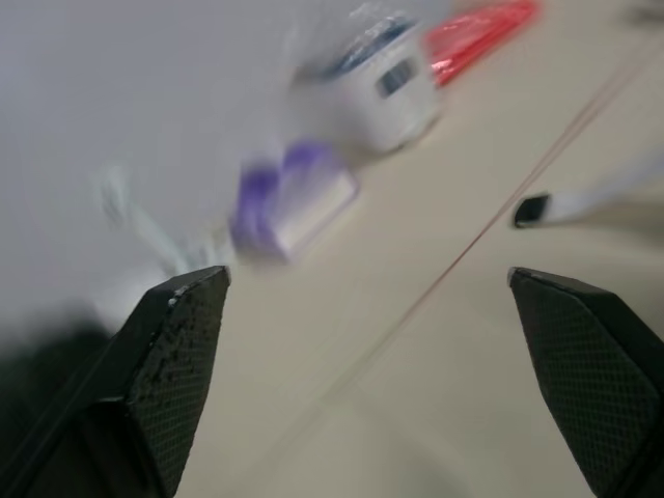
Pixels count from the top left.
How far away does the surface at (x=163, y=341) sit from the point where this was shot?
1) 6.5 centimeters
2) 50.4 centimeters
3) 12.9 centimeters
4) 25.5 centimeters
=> 1
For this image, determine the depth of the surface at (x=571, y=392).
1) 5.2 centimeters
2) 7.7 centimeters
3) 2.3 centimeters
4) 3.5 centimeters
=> 2
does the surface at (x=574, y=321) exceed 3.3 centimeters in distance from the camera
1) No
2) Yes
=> 2
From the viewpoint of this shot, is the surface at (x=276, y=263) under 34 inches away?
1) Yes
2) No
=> 1
